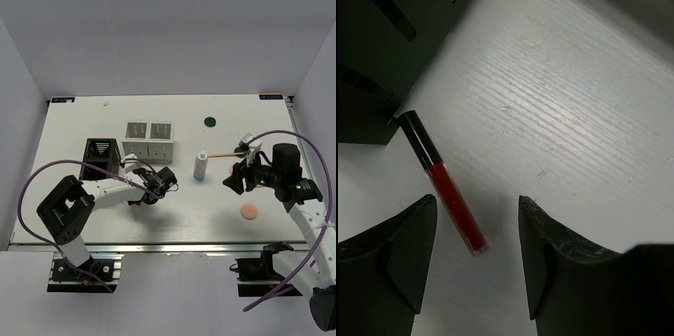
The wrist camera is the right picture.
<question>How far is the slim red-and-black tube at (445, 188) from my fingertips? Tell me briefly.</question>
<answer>The slim red-and-black tube at (445, 188) sits 0.039 meters from the gripper's fingertips.</answer>
